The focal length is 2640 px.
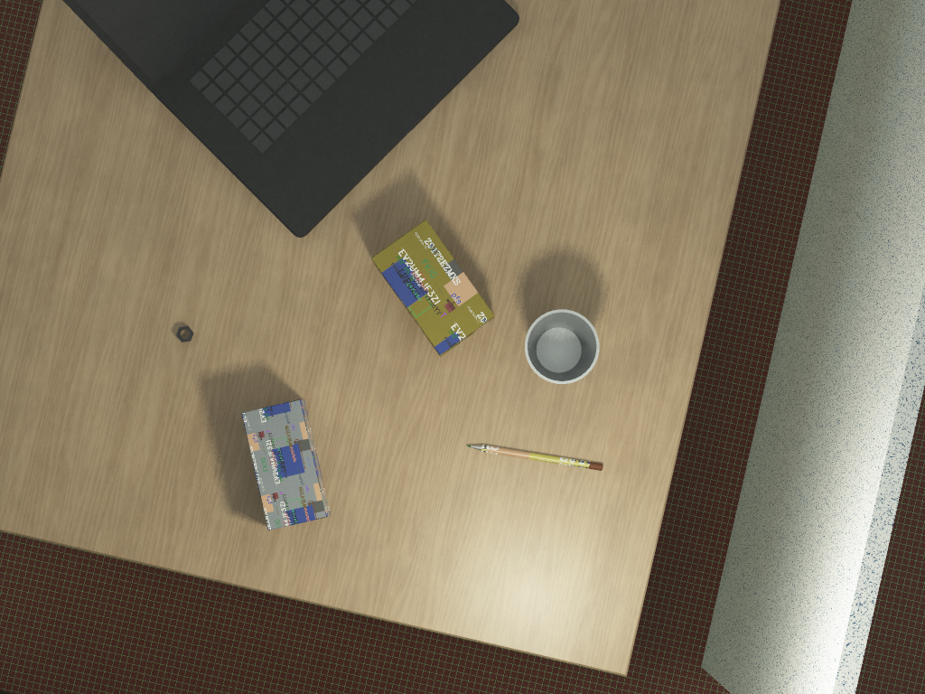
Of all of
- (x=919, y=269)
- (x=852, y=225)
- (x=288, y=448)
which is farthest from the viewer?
(x=852, y=225)

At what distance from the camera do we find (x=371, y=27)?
9.296ft

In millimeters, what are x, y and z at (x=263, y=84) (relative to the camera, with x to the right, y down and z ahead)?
(-214, -281, 2831)

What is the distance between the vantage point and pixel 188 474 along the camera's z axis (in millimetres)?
2827

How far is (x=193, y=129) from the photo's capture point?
2830mm

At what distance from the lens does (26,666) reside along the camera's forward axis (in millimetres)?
3474

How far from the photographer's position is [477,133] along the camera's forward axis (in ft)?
9.324

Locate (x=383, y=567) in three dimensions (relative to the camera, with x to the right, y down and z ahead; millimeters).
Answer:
(-85, 235, 2823)

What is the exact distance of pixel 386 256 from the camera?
2.771 metres

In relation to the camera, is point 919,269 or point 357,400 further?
point 357,400

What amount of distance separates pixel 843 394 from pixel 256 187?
0.660 meters

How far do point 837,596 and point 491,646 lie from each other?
1.082 m

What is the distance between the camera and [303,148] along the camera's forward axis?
2.829 meters

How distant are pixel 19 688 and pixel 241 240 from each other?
0.917 meters

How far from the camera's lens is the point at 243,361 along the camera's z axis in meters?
2.832

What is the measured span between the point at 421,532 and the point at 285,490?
0.549 feet

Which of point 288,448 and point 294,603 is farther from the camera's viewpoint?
point 294,603
